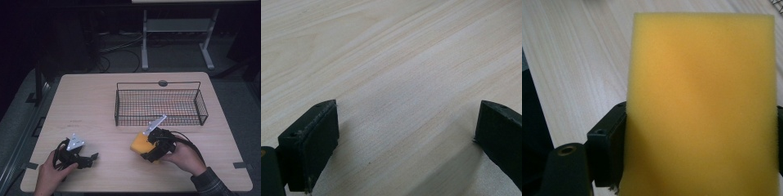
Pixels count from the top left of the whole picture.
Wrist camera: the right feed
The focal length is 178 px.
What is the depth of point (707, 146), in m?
0.076
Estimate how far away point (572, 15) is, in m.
0.205
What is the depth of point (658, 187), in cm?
7.7
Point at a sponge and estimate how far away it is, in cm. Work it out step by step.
Position in the image: (702, 106)
Endpoints: (626, 104), (775, 104)
Apparent size = 775 - 626 = 149 px
Actual size ≈ 6.7 cm
Depth = focal length · actual size / apparent size = 178 · 6.7 / 149 = 8.0 cm
